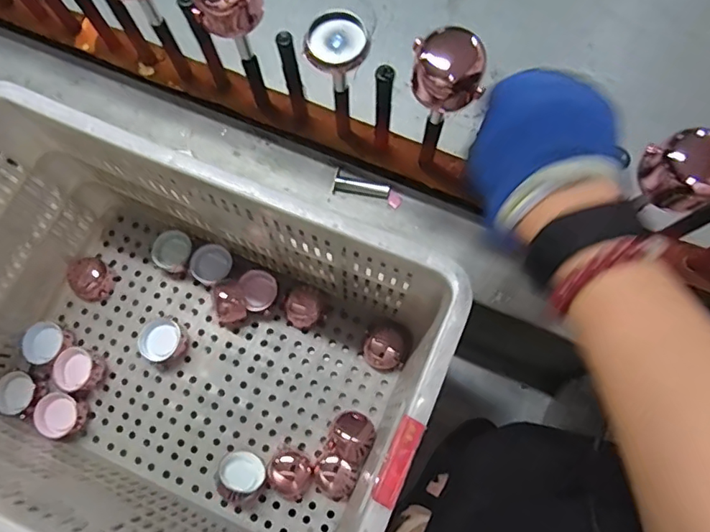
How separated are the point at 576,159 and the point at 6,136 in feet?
1.830

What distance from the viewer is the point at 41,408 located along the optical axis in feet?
2.208

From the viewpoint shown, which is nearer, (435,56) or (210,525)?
(435,56)

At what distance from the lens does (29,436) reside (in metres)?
0.631

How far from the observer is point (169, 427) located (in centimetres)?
69.3

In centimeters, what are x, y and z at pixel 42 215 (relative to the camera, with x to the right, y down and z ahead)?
(-39.2, -6.4, 65.0)

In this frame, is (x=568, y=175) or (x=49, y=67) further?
(x=49, y=67)

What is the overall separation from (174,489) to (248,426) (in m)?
0.122

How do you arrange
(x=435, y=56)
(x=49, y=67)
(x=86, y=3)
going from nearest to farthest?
(x=435, y=56), (x=86, y=3), (x=49, y=67)

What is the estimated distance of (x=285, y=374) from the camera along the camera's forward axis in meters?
0.717

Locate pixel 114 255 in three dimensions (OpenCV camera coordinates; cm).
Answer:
(-35.3, -1.4, 76.3)

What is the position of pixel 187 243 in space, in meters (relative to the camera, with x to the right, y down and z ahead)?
(-0.235, -0.032, 0.733)

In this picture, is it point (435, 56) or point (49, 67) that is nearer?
point (435, 56)

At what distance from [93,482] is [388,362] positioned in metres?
0.378

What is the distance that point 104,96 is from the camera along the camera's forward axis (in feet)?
2.103

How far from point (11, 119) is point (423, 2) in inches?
19.95

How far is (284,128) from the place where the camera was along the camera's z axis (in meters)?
0.622

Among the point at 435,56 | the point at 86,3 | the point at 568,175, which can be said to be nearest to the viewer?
the point at 568,175

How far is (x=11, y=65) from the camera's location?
67.2 cm

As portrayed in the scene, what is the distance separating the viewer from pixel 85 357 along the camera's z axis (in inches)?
27.37

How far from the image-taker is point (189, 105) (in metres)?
0.633

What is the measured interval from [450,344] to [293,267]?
0.286 meters

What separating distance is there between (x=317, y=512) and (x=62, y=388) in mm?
366
